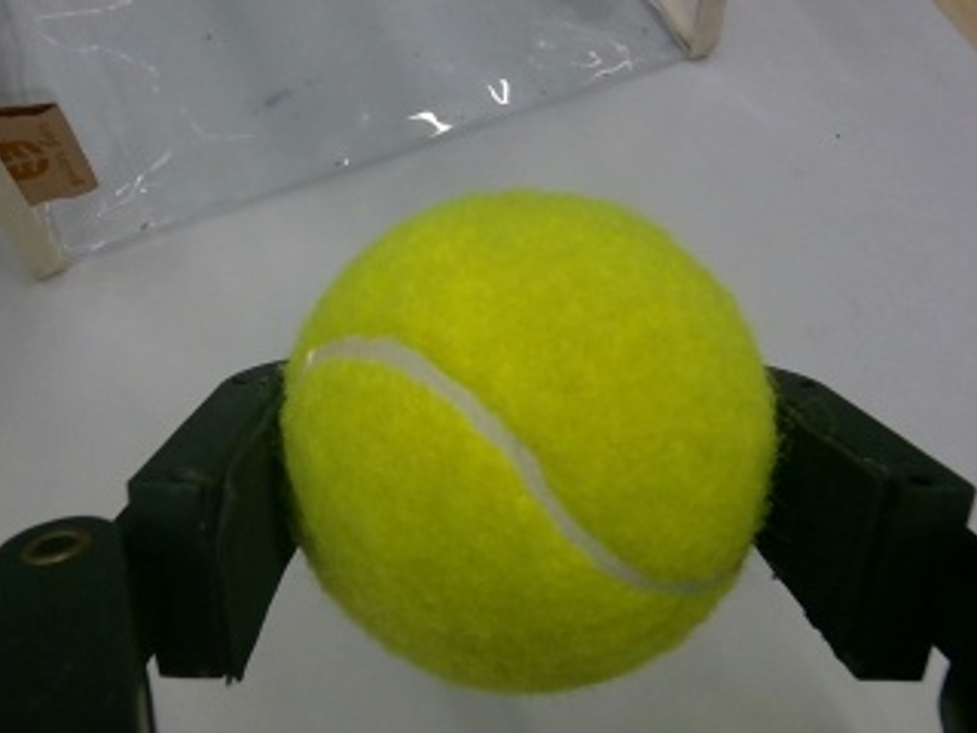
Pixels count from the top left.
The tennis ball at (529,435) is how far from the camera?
6.4 centimeters

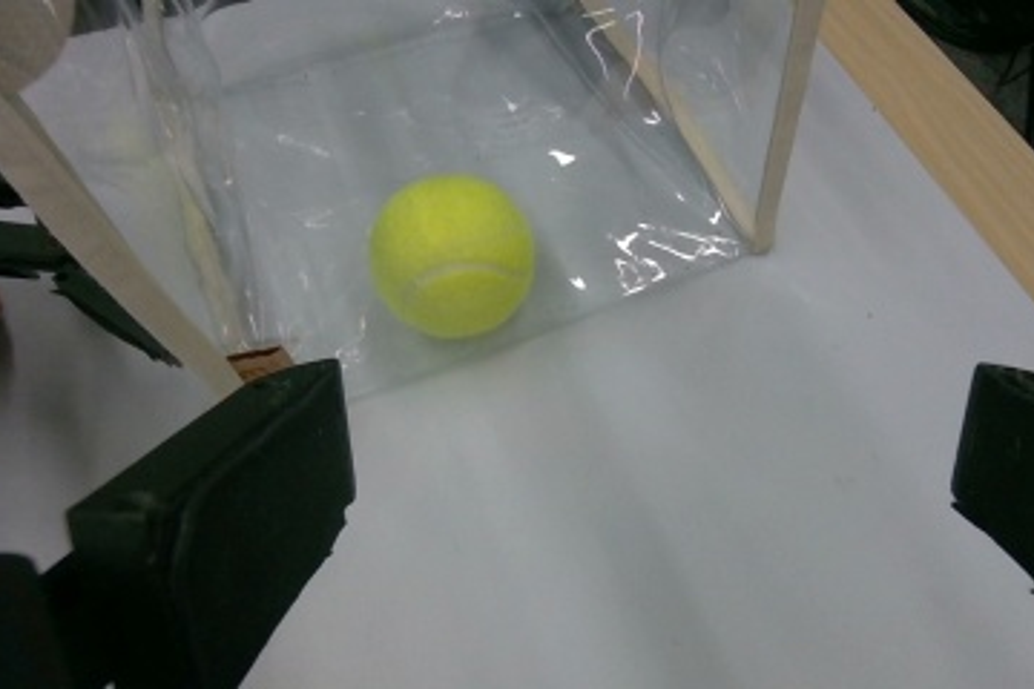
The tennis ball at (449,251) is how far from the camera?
22.8 centimeters

